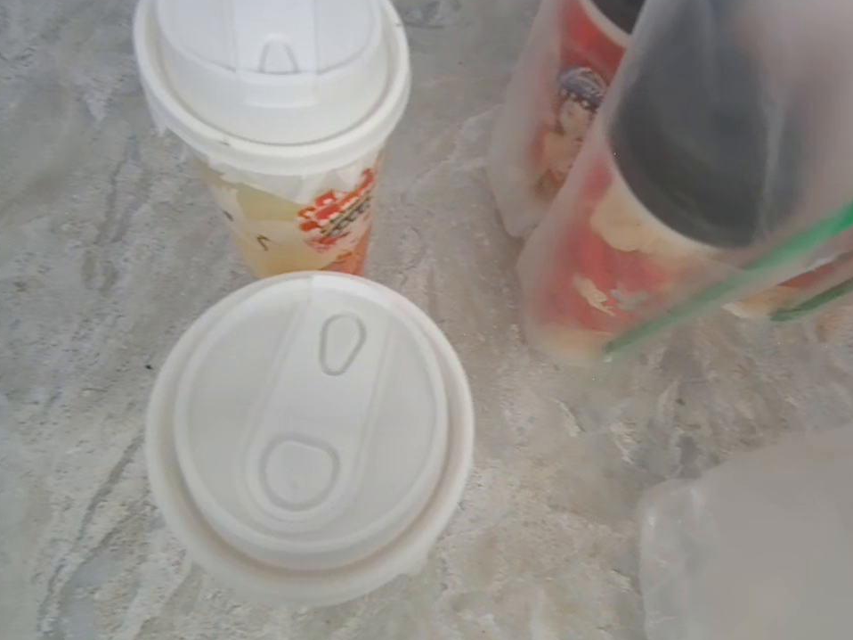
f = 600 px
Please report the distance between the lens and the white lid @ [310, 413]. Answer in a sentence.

From the viewpoint of this photo, the white lid @ [310, 413] is 16 centimeters away.

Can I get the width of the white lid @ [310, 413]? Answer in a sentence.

The span of the white lid @ [310, 413] from edge to edge is 9 centimeters.

